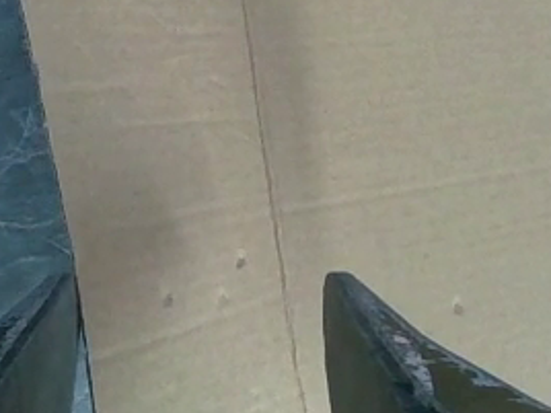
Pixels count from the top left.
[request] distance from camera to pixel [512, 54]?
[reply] 22.6 cm
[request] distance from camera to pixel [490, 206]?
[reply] 22.7 cm
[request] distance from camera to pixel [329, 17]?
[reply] 20.0 cm
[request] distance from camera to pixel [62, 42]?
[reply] 17.0 cm
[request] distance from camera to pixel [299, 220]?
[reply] 20.1 cm
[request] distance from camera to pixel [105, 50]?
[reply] 17.6 cm
